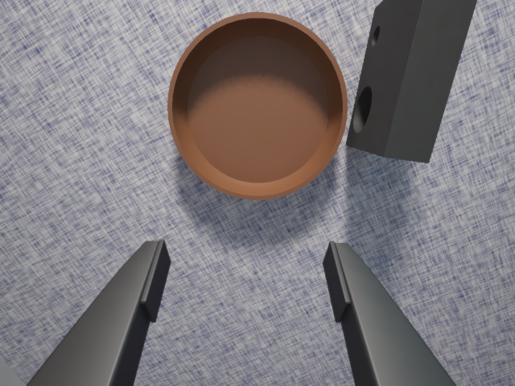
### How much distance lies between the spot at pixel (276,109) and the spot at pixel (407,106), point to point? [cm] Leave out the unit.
9.8

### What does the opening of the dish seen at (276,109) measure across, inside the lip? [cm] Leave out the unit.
12.3

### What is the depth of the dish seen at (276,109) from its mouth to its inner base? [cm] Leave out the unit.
2.1

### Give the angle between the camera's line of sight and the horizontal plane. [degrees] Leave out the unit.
75

